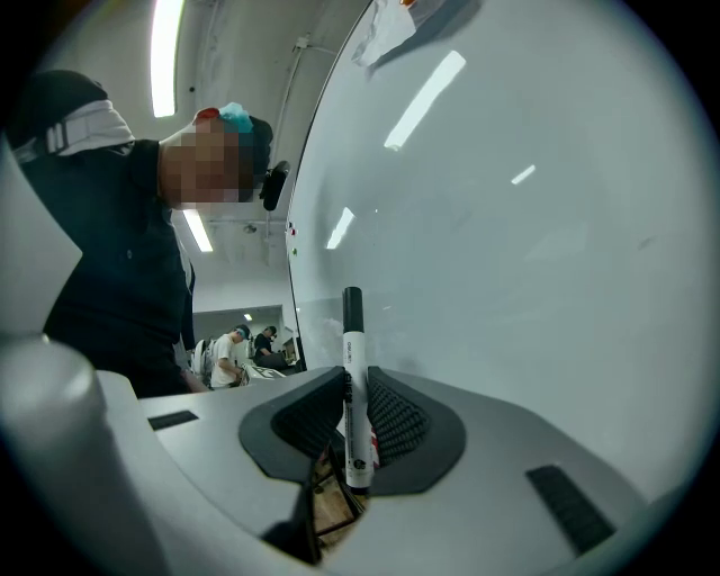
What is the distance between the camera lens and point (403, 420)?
6.9 cm

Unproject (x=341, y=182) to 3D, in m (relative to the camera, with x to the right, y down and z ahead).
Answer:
(-0.037, -0.182, 0.276)

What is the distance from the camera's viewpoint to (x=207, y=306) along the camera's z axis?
2494 mm

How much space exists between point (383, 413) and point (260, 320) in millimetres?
4079

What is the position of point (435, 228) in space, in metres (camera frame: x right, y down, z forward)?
(0.064, -0.048, 0.136)

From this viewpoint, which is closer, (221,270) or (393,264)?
(393,264)

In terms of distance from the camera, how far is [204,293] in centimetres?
249.6

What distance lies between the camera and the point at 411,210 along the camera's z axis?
6.18 inches

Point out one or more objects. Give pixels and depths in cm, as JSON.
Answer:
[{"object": "whiteboard marker", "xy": [354, 381], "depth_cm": 11.2}]

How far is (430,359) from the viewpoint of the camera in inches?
5.92

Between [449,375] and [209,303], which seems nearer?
[449,375]

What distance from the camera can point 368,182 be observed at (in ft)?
0.69

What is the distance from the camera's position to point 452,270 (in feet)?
0.42

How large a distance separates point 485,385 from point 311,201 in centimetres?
51.5

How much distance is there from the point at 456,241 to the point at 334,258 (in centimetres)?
24.1

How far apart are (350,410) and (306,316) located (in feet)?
1.71

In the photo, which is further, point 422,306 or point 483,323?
point 422,306

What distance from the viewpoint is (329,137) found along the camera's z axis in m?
0.31
